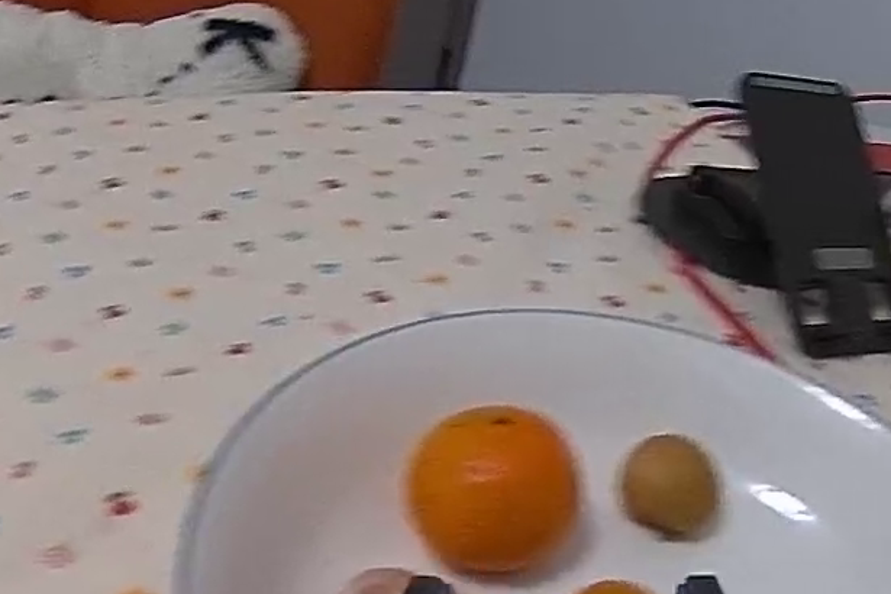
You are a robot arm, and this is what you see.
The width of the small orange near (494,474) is 41 millimeters.
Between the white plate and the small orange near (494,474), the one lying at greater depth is the white plate.
